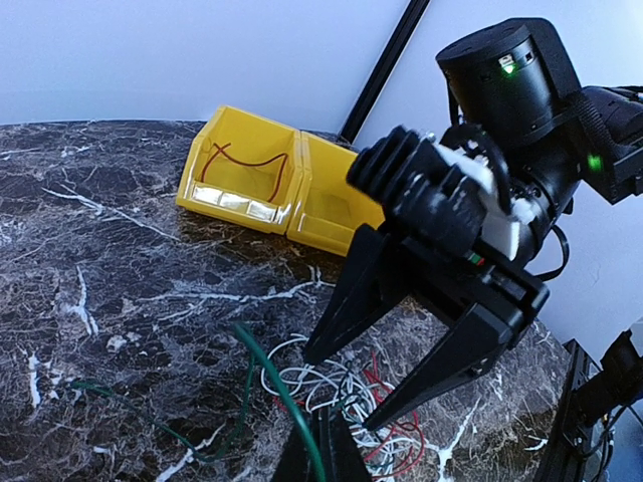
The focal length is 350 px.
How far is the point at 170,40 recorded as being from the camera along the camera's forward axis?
0.442m

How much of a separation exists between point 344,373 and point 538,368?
34.1 cm

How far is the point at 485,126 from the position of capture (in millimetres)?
160

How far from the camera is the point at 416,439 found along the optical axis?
0.852 feet

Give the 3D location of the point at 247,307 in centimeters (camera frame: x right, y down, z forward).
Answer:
(-5.9, 5.8, 30.1)

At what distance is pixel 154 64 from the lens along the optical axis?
1.490 ft

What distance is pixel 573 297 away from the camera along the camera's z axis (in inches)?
21.42

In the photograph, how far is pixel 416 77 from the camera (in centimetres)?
72.4

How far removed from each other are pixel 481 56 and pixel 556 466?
1.426 ft

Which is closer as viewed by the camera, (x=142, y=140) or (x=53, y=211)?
(x=53, y=211)

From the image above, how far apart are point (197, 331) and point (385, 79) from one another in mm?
751

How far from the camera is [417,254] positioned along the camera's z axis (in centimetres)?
16.3

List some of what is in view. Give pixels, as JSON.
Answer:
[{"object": "green wire", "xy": [272, 372]}, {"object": "loose red wire", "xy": [236, 162]}]

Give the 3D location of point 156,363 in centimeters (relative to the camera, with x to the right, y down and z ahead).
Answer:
(-11.4, 8.7, 22.3)

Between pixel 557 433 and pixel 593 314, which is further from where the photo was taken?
pixel 593 314

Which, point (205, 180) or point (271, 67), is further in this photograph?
point (271, 67)

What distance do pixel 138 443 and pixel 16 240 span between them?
21.0 cm

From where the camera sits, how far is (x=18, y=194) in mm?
263
